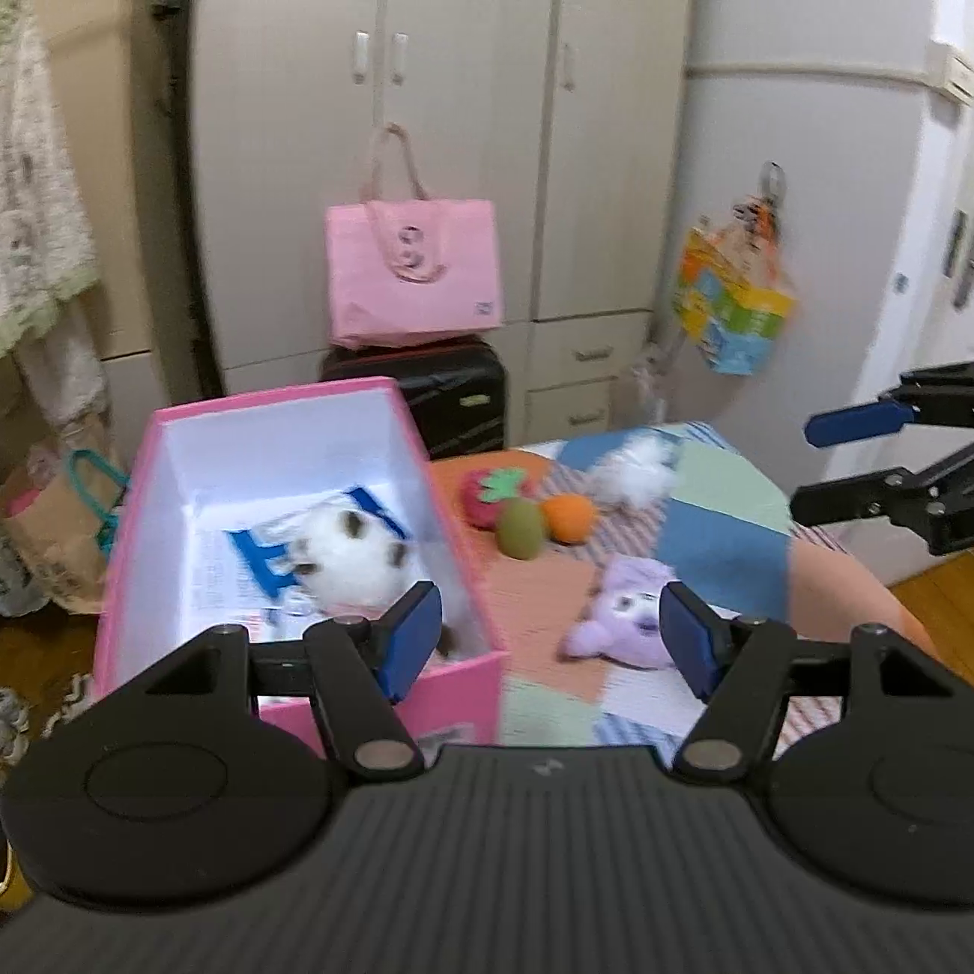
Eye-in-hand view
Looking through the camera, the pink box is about 429 millimetres away.
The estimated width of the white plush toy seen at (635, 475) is 58 millimetres.
